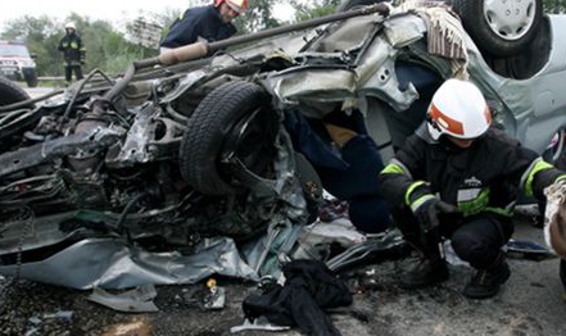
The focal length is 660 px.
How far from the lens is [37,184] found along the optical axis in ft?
9.84

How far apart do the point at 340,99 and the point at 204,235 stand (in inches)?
38.9

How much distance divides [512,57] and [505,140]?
3.29 ft

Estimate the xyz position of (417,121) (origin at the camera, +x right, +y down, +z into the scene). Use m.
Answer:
(0.80, -0.28, 3.89)

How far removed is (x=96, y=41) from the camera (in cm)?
3175

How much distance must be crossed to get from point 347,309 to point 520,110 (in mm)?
1735

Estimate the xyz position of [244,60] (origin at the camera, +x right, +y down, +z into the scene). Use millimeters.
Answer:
(-216, -602, 3735)

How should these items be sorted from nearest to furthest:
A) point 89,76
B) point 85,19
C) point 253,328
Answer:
point 253,328
point 89,76
point 85,19

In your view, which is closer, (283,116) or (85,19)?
(283,116)

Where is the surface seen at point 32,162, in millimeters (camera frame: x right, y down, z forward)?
(-1129, -26, 3019)

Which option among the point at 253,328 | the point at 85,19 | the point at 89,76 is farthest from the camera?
the point at 85,19

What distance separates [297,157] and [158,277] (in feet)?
3.18

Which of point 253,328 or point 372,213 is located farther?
point 372,213

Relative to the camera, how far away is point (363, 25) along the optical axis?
3734 millimetres

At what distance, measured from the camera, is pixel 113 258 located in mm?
3274

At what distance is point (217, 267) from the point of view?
3377 mm

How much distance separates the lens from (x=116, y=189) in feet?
10.2

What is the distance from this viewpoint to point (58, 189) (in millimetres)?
3008

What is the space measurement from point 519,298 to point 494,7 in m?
1.68

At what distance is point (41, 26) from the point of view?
1794 inches

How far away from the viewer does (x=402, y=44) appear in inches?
139

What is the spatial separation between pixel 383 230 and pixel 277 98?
1117mm

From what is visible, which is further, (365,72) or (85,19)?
(85,19)
